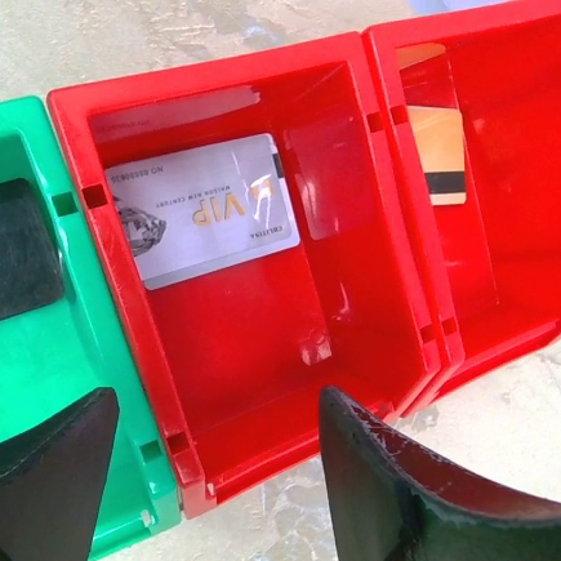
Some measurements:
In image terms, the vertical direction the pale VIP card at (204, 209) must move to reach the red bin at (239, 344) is down.
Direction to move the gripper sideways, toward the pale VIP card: left.
